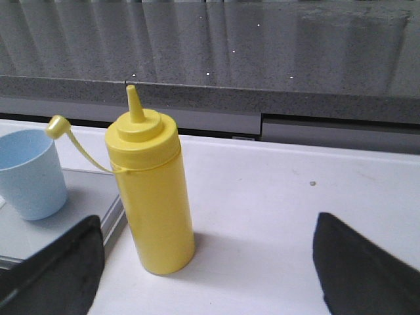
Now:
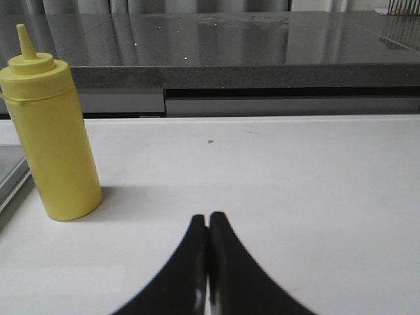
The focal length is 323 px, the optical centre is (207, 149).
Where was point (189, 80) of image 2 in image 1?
[294, 106]
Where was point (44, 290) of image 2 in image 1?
out of view
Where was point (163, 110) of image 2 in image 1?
[258, 132]
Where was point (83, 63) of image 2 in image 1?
[180, 80]
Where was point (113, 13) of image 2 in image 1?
[207, 2]
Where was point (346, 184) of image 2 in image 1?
out of view
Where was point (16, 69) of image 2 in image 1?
[124, 136]
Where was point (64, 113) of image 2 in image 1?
[168, 179]
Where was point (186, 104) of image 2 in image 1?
[285, 129]
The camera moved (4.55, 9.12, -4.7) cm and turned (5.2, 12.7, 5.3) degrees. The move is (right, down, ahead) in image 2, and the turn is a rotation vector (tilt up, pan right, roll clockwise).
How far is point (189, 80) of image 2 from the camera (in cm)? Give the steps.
In image 1: (294, 106)
Lens distortion: small
Corrected for the turn = (294, 106) rotated by (-5.2, -12.7, -5.3) degrees = (217, 132)
Parallax in y = 132 − 80 = 52 px
Pixels from centre = 132 − 149 = -17 px
Depth = (focal length × move down − pixels from centre × move ahead) / parallax = (323 × 9.12 − (-17) × (-4.7)) / 52 = (2945.76 − 79.9) / 52 = 2865.86 / 52 = 55.1 cm
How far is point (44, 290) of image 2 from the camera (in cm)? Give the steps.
In image 1: out of view, so can't triangulate
Depth ≈ 28.5 cm
